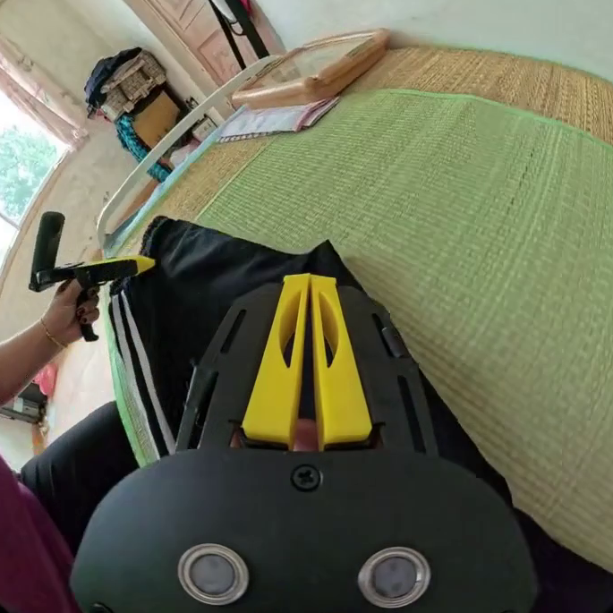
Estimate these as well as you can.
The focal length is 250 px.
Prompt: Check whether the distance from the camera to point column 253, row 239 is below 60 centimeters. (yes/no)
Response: yes

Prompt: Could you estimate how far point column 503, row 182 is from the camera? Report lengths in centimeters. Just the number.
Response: 25.2

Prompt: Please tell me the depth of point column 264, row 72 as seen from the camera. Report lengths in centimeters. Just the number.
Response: 65.7

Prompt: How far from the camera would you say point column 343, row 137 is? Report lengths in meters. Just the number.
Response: 0.429

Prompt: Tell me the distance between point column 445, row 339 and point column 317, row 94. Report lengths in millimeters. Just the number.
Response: 618

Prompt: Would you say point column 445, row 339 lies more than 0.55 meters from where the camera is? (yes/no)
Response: no

